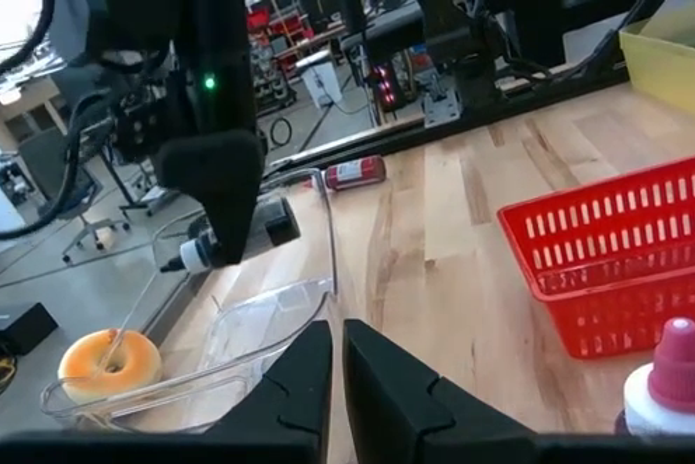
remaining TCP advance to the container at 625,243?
Approx. 7.7 inches.

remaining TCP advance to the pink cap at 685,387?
Approx. 0.5 inches.

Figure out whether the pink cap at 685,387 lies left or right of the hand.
Looks like right.

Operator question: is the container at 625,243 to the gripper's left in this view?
nope

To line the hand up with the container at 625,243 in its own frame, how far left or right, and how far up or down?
The gripper should go 8.5 inches to the right and 1.6 inches down.

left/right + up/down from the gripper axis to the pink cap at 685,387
Aligning the claw with the pink cap at 685,387 in the end effector's frame takes 4.0 inches to the right and 1.0 inches down.

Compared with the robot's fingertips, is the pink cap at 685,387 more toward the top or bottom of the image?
The pink cap at 685,387 is closer to the bottom edge than the robot's fingertips.

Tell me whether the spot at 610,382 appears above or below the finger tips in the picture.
In the picture, the spot at 610,382 is below the finger tips.

